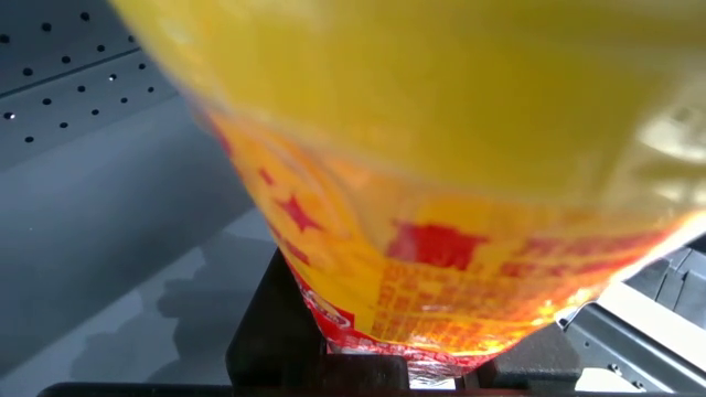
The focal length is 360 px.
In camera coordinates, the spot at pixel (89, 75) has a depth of 27.8cm.
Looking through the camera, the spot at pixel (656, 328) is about 41.8cm away.
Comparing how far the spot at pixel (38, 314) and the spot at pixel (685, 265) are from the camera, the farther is the spot at pixel (685, 265).
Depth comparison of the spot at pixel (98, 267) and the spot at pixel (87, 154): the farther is the spot at pixel (87, 154).
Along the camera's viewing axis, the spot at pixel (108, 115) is 30.4cm out.
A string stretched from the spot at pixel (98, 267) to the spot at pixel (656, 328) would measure 56.8cm.
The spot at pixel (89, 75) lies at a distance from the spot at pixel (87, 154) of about 6.2cm.
